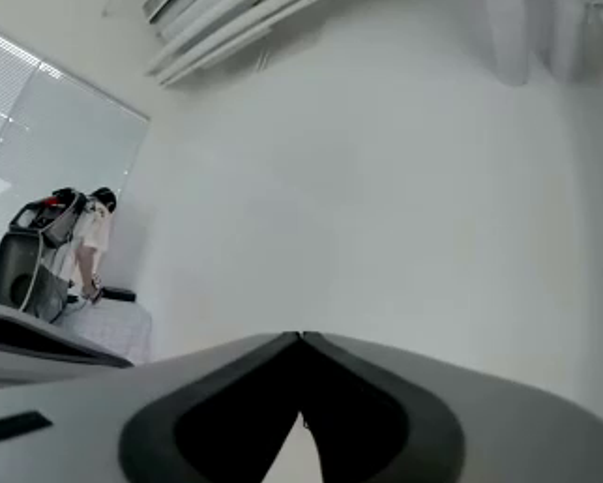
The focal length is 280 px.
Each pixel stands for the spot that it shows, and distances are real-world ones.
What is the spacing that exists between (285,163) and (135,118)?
1744 mm

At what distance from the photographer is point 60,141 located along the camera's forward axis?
68.27 inches

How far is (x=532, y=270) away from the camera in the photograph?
713mm

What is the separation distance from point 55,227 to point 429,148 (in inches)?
69.70

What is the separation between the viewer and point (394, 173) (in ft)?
3.489

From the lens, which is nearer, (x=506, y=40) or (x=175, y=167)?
(x=506, y=40)

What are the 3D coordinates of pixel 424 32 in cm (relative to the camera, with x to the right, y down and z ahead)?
(61.6, -101.7, 109.1)

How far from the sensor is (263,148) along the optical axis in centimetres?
160.1

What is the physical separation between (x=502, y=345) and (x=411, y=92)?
1.045 meters

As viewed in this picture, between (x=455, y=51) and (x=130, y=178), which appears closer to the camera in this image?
(x=455, y=51)

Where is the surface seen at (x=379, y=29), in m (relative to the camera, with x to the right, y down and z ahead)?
(0.440, -1.177, 1.270)

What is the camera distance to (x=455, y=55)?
973 mm

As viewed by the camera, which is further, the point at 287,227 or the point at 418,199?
the point at 287,227

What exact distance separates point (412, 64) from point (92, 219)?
1.833 metres

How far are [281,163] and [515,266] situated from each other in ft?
3.830

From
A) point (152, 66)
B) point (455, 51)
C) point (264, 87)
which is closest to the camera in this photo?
point (455, 51)

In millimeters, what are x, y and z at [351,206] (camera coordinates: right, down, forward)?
(207, -142, 1150)

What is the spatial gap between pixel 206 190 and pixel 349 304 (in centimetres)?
129.4

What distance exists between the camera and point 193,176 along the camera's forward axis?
6.673 feet

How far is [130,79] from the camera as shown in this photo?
6.818ft

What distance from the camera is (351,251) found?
1.108 m

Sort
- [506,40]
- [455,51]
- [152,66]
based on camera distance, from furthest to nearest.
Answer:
1. [152,66]
2. [455,51]
3. [506,40]

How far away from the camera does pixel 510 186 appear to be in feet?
2.596
